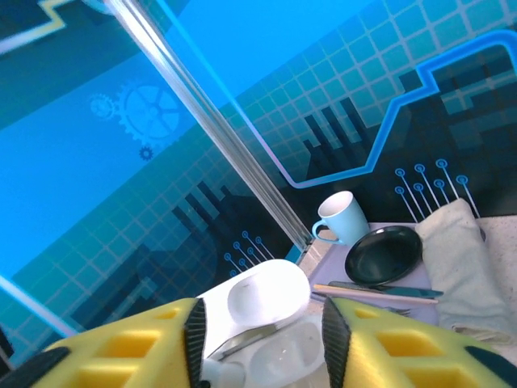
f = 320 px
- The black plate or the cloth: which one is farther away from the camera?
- the black plate
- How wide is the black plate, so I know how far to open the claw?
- 146 mm
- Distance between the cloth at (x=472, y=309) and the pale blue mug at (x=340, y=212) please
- 284 mm
